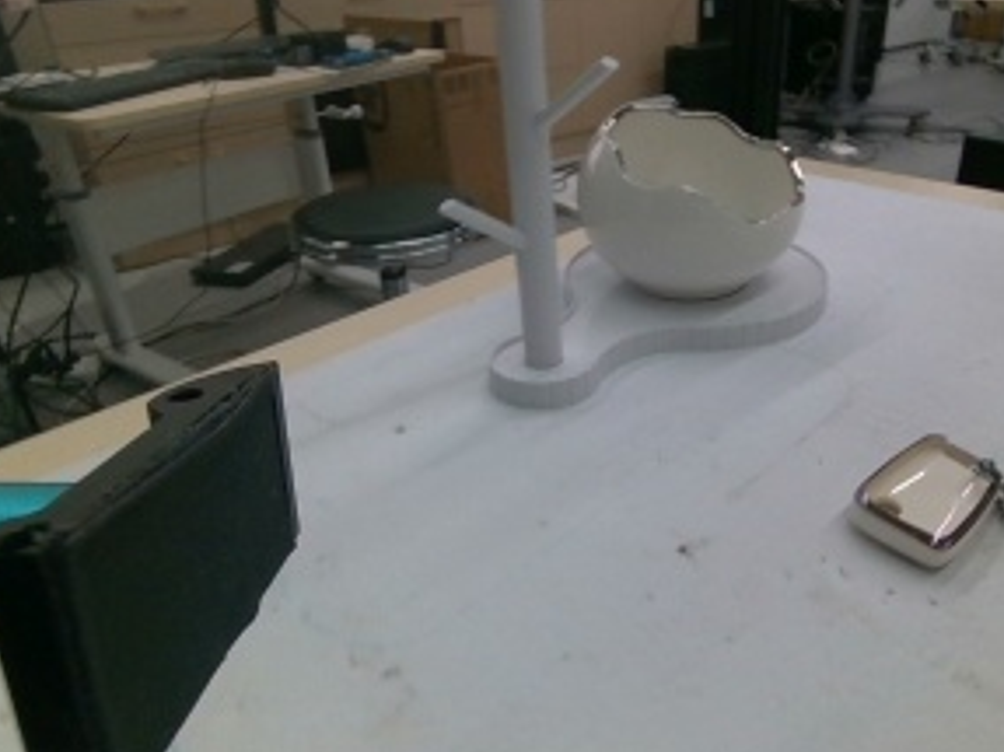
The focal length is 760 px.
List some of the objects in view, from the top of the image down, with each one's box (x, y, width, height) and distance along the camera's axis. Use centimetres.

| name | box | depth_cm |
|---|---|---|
| black computer tower | [665, 42, 70, 73] | 312.9 |
| white desk | [14, 49, 430, 336] | 137.8 |
| cardboard box | [357, 52, 154, 168] | 214.5 |
| black keyboard | [3, 59, 273, 53] | 123.8 |
| white ceramic bowl | [577, 101, 228, 196] | 40.3 |
| black round stool | [290, 185, 172, 112] | 118.6 |
| silver metallic case | [850, 434, 151, 136] | 28.9 |

